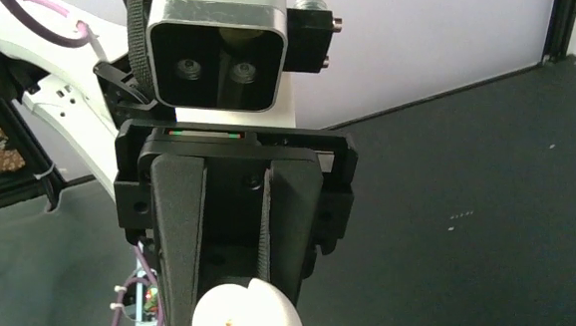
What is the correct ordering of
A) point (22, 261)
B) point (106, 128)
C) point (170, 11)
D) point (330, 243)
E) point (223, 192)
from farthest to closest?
1. point (22, 261)
2. point (106, 128)
3. point (330, 243)
4. point (223, 192)
5. point (170, 11)

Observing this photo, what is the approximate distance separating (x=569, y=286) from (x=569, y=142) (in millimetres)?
261

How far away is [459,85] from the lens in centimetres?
89.7

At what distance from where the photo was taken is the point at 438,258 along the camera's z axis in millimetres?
567

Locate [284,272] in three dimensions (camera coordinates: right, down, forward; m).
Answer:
(-0.001, 0.037, 0.148)

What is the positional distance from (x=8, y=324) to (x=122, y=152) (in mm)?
586

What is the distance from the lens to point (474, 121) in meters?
0.755

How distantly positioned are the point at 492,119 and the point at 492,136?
0.149 ft

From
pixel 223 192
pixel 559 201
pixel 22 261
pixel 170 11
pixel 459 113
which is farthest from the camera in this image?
pixel 459 113

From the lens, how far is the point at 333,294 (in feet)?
1.808

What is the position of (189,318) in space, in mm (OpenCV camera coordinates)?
(-32, 50, 137)

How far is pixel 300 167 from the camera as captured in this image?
0.542ft

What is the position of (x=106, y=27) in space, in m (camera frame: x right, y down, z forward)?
(-0.146, -0.109, 0.331)

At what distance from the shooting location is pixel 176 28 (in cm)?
12.4

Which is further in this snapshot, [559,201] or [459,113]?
[459,113]

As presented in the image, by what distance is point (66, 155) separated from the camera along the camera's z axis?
0.770 metres

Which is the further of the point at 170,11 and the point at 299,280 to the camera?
the point at 299,280

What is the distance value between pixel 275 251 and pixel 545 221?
0.550 meters

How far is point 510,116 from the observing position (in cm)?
74.9

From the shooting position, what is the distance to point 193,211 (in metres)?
0.150

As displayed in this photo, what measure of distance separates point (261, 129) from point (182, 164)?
0.124 feet

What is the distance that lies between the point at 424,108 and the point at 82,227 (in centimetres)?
63.8
